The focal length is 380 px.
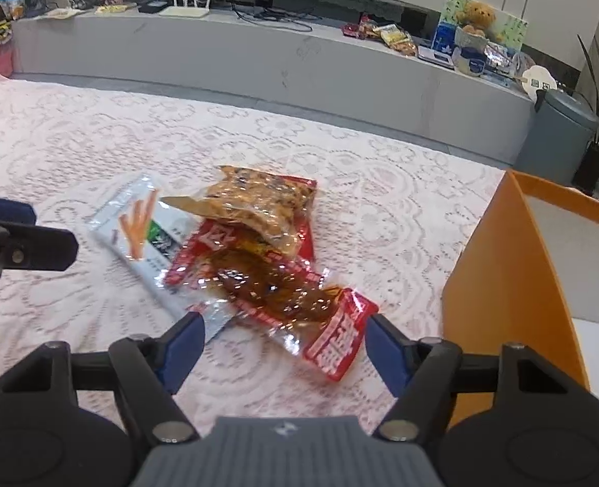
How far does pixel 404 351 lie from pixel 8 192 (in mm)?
370

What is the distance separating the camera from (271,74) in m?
1.40

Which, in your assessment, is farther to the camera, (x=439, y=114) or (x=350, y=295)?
(x=439, y=114)

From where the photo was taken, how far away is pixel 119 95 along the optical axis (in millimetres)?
465

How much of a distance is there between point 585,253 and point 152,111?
482 mm

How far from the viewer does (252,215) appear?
25.0 cm

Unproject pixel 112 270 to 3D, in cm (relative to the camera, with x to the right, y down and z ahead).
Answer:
(-13.4, 2.0, 25.4)

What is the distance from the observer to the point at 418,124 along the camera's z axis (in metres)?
1.42

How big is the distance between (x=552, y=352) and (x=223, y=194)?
0.22 m

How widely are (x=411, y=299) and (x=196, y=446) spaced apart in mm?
247

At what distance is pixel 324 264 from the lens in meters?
0.29

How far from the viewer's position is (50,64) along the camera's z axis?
1.46m

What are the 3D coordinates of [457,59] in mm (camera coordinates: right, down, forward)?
(618, -703, 1284)

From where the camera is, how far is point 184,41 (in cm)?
134.4

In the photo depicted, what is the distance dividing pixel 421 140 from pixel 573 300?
50.57 inches

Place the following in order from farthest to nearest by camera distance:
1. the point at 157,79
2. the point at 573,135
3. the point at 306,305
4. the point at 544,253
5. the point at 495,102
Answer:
the point at 157,79 → the point at 495,102 → the point at 573,135 → the point at 306,305 → the point at 544,253

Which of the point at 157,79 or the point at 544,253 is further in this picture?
the point at 157,79

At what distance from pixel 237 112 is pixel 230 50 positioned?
1.08 metres

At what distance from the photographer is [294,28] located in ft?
4.35

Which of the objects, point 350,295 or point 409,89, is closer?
point 350,295

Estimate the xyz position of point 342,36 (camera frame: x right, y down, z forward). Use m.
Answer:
(0.171, -0.796, 1.333)

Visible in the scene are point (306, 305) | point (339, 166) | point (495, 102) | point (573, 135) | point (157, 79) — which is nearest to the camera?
point (306, 305)

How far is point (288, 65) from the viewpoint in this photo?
53.64 inches
